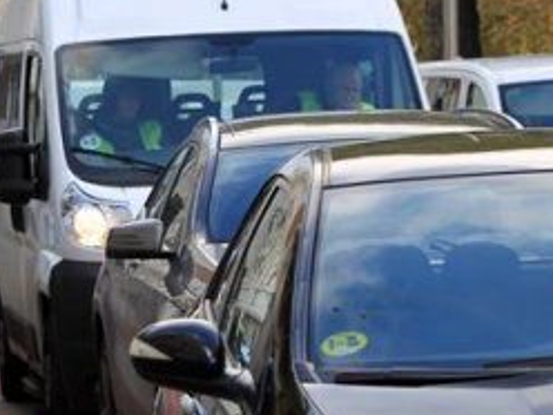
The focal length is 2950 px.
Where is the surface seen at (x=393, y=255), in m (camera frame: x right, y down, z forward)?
(0.29, 0.12, 7.35)

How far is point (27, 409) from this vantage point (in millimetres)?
17190

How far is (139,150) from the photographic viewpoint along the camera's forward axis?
587 inches

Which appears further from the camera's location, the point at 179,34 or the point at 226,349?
the point at 179,34

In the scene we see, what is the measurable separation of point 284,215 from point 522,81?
1289cm

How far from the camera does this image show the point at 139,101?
15.1 meters

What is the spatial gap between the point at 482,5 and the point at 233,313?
153ft

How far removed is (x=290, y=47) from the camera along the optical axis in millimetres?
15458

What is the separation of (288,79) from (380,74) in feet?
1.60

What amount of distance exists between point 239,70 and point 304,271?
323 inches

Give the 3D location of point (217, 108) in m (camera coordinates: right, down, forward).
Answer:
(-0.31, -0.52, 15.34)

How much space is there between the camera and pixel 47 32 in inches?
610

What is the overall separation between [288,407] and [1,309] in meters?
10.7

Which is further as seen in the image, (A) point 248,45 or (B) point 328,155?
(A) point 248,45

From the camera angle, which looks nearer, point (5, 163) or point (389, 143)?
point (389, 143)

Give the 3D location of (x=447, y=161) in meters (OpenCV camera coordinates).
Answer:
(0.45, -0.12, 7.80)

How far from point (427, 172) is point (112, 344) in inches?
190

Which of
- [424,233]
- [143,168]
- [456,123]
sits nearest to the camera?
[424,233]

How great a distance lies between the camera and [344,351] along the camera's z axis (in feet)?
22.8

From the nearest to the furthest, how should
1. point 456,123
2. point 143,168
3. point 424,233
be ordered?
1. point 424,233
2. point 456,123
3. point 143,168

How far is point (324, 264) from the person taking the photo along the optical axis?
7.32m

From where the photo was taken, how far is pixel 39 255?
14686 mm

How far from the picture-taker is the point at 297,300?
7168mm
